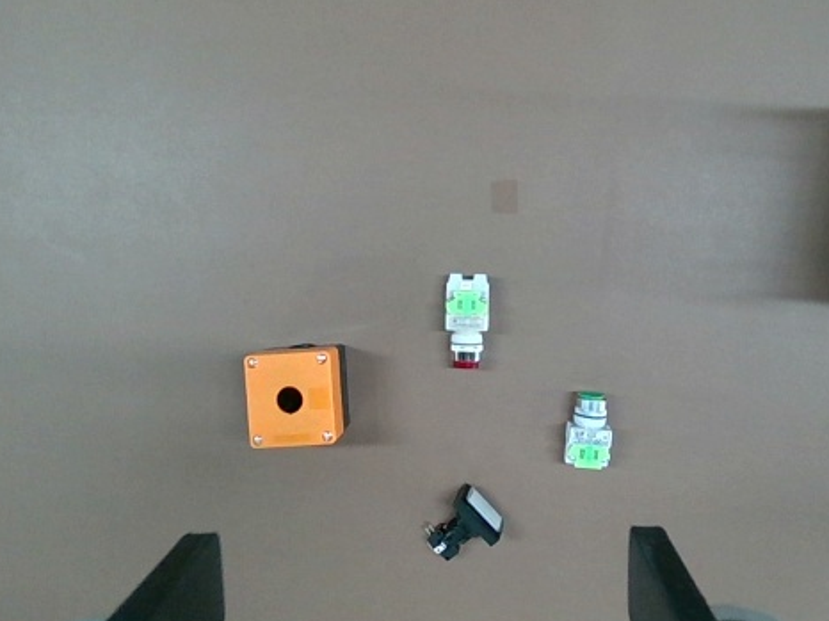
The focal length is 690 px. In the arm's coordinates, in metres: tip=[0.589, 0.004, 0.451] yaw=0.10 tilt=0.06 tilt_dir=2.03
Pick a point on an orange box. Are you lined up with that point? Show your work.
Orange box: pixel (296, 385)
Spot straight below the gripper: (474, 342)
Error right in the image ≈ -0.146 m
Error up in the image ≈ -0.029 m
Image right, in the arm's axes = (cos(yaw), sin(yaw)) = (cos(0.10), sin(0.10)) = (0.995, 0.100)
Image up, in the arm's axes = (-sin(yaw), cos(yaw)) = (-0.100, 0.995)
Move = error right * image right + error up * image up = -0.146 * (0.995, 0.100) + (-0.029) * (-0.100, 0.995) = (-0.142, -0.043) m
Goal = tip + move = (0.589, 0.004) + (-0.142, -0.043) = (0.447, -0.039) m
Distance to move = sqrt((-0.142)^2 + (-0.043)^2) = 0.148 m
Lined up (within 0.02 m)? 0.148 >= 0.02, so no
